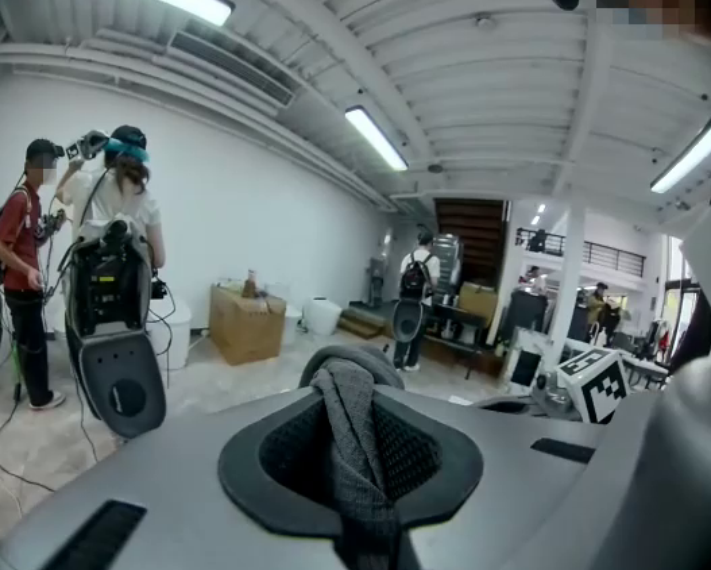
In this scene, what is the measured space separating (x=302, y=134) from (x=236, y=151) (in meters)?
1.030

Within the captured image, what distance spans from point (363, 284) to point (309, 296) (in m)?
1.591

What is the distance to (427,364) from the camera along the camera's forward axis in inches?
107.35

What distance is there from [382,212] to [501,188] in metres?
2.629

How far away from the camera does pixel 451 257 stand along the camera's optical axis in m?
3.293

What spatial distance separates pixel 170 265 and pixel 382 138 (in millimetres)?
2597

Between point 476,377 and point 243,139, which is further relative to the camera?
point 476,377

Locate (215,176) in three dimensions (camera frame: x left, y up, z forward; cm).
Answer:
(154.5, 122.2, 182.0)

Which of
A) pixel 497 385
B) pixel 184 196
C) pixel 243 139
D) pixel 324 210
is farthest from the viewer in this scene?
pixel 324 210

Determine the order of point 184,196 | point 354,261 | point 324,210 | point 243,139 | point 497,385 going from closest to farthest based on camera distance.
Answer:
point 184,196
point 243,139
point 497,385
point 324,210
point 354,261

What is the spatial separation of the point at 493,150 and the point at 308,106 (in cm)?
229.4

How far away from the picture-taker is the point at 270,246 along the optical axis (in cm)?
260.1

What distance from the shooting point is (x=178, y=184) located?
1.540 metres

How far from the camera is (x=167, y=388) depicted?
1.083 m

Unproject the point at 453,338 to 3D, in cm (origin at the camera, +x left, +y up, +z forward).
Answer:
(-158.4, -85.1, 307.8)

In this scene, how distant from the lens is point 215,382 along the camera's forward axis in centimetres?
136.1

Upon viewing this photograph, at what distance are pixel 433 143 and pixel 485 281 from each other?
2.616 meters

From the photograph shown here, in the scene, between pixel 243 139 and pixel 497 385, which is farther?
pixel 497 385

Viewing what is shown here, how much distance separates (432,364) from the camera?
9.066 ft

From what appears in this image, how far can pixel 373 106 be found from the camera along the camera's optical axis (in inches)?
69.93

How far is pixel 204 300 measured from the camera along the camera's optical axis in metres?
2.021

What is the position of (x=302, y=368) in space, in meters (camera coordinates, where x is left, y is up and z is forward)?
(0.544, -0.874, 2.005)

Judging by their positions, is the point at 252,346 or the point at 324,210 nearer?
the point at 252,346
